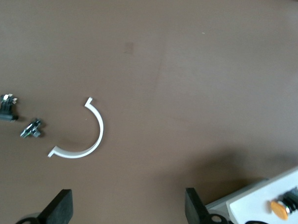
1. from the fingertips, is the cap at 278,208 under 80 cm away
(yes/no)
Yes
